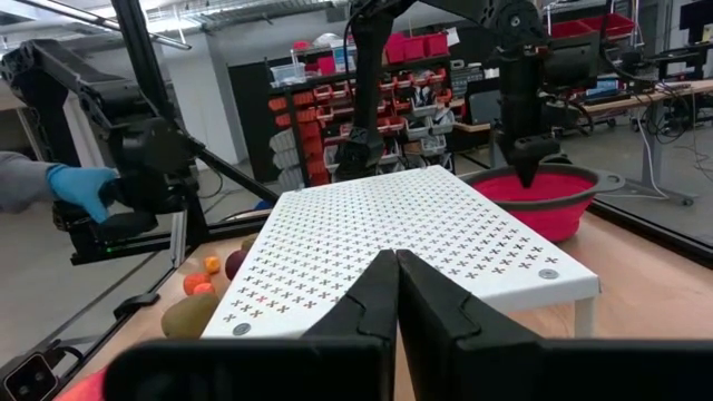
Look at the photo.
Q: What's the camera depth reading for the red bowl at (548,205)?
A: Roughly 0.461 meters.
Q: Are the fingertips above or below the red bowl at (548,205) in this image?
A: Below.
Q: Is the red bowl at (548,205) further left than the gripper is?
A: No.
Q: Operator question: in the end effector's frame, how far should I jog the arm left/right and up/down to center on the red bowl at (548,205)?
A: Right: 0.232 meters, down: 0.107 meters.
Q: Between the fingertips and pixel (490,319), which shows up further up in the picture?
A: The fingertips.
